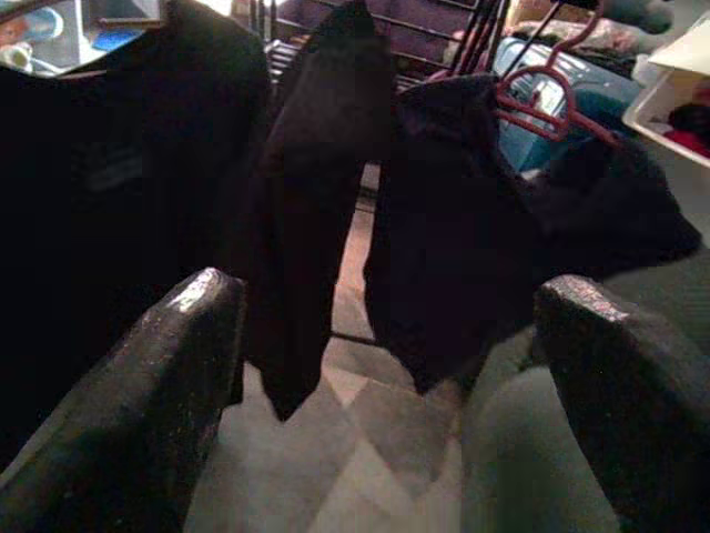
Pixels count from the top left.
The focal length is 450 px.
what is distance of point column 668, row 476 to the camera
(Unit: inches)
Around 2.5 in.
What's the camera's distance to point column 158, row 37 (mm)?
Around 330 mm.
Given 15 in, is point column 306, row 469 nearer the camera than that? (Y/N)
N.
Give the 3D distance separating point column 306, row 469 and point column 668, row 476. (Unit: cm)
Around 83.8 cm.
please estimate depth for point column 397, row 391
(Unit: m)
Around 0.948 m.
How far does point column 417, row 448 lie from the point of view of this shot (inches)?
Around 34.2 in.
